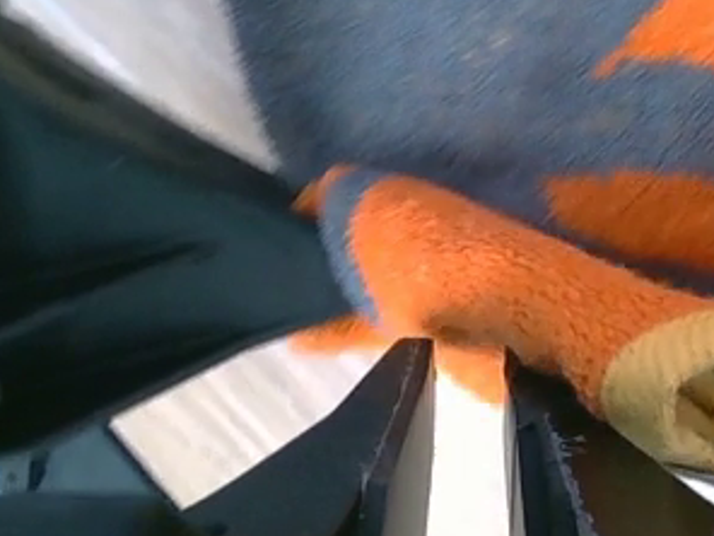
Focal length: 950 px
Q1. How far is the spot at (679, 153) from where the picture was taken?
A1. 13.8 centimetres.

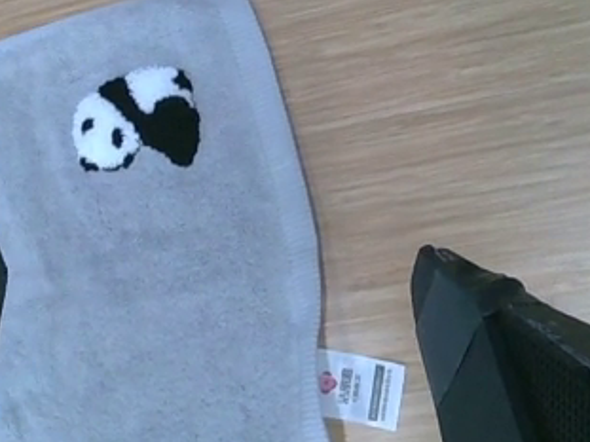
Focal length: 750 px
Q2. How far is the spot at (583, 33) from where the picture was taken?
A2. 32.6 centimetres.

